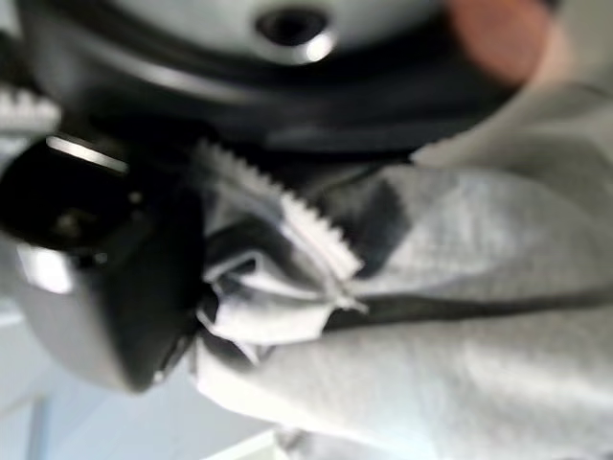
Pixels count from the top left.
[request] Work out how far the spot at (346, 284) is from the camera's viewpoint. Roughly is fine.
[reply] Around 7 centimeters
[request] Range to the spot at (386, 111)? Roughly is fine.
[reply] Around 6 centimeters
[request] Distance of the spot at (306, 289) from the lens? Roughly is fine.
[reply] Around 7 centimeters
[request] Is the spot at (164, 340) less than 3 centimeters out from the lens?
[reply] No
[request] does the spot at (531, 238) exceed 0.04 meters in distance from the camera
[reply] Yes
